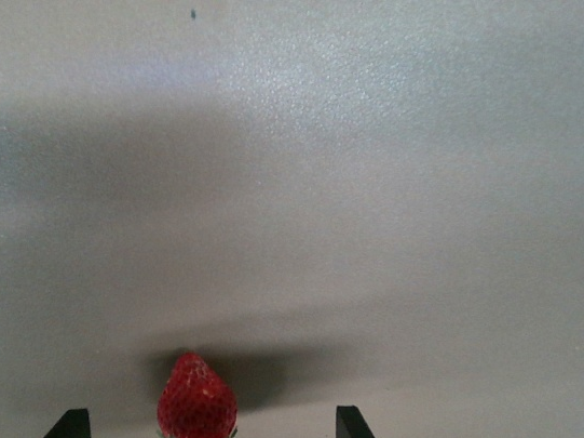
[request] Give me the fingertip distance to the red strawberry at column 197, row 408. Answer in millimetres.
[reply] Around 14 mm to the red strawberry at column 197, row 408.
